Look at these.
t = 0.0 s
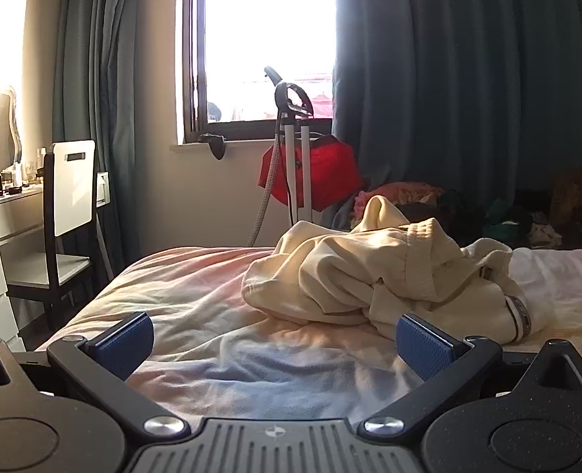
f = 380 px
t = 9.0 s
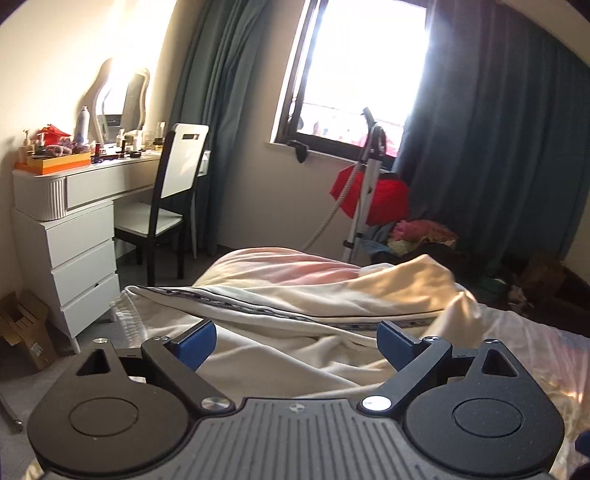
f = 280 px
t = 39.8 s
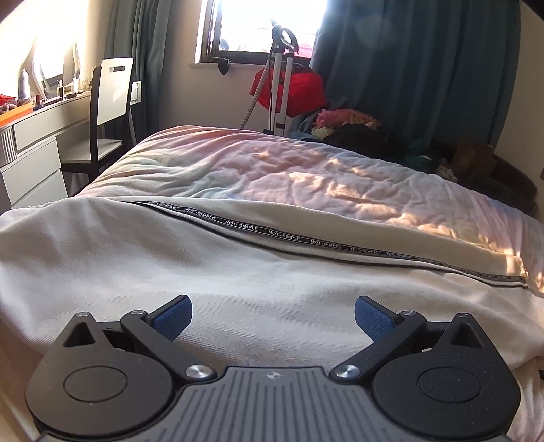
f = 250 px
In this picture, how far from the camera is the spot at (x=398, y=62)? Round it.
4 feet

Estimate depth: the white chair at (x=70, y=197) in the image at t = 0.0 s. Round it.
4 feet

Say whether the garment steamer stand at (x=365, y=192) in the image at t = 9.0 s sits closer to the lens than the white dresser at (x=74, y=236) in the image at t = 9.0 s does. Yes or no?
no

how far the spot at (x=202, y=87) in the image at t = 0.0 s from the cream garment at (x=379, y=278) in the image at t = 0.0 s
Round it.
6 feet

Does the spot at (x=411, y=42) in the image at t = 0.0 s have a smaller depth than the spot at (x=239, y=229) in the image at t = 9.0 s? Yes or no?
yes

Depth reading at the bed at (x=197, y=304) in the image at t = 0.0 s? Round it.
2 feet

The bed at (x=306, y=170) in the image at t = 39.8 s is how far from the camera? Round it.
2 feet

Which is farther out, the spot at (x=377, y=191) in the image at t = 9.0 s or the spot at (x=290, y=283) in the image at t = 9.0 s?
the spot at (x=377, y=191) in the image at t = 9.0 s

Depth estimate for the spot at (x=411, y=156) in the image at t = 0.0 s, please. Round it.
5 feet

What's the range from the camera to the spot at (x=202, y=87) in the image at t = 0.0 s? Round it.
6 feet

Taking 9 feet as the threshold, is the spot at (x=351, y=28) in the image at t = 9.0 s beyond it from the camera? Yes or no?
no

